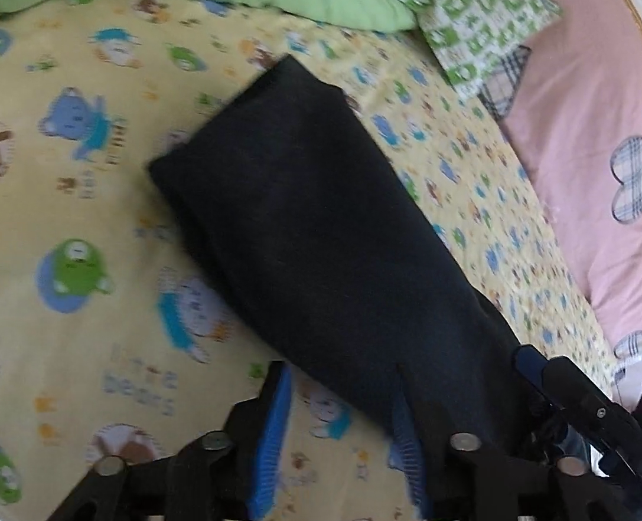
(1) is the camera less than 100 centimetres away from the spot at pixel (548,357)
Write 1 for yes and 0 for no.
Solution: 1
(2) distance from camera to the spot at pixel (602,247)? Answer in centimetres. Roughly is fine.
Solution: around 67 centimetres
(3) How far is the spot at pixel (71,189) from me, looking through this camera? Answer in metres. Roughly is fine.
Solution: around 0.11 metres
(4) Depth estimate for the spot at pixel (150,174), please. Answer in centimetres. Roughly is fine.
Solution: around 13 centimetres
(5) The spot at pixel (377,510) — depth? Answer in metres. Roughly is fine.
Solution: around 0.16 metres
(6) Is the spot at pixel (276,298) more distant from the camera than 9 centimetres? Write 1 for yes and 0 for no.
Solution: 1
